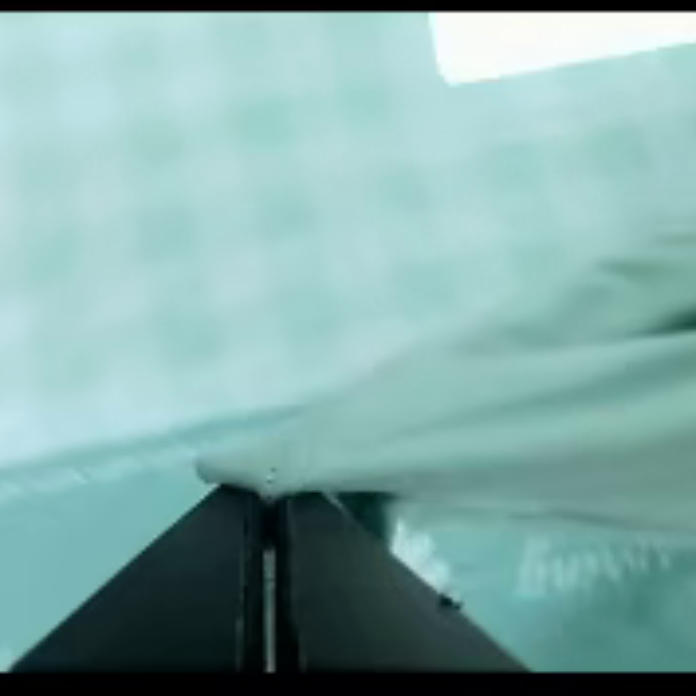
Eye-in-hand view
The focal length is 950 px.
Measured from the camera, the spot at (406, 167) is 637 mm away.
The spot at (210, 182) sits 623 mm from the camera.
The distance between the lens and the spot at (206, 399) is 564 mm.
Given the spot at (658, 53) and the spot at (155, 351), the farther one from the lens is the spot at (658, 53).
